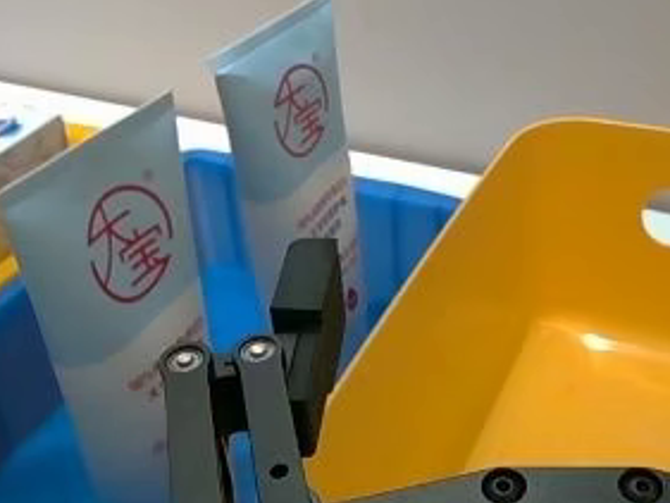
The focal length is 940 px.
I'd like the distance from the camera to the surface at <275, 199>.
14.5 in.
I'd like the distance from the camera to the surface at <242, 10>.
24.0 in.
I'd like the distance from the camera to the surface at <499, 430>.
16.0 in.
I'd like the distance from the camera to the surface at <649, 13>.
19.3 in.
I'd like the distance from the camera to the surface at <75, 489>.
16.3 in.
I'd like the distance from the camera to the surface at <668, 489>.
4.6 in.
